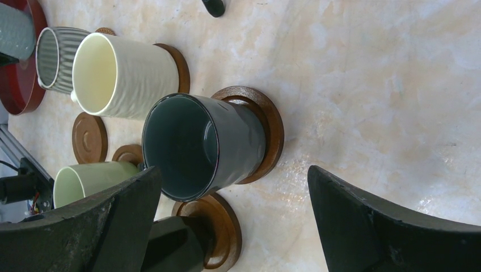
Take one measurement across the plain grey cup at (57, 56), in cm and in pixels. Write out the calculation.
Physical size ≈ 9.3 cm
Edges: (48, 89), (66, 27)
Apparent size = √((66 − 48)² + (89 − 27)²) = 65 px
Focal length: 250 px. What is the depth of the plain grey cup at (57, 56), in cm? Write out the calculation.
Depth = focal length × physical size / apparent size = 250 × 9.3 / 65 = 35.8 cm
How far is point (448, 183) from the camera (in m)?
0.18
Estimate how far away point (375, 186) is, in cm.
21.2
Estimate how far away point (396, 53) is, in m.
0.20
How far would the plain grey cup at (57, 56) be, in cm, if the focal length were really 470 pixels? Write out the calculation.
Depth = focal length × physical size / apparent size = 470 × 9.3 / 65 = 67.2 cm
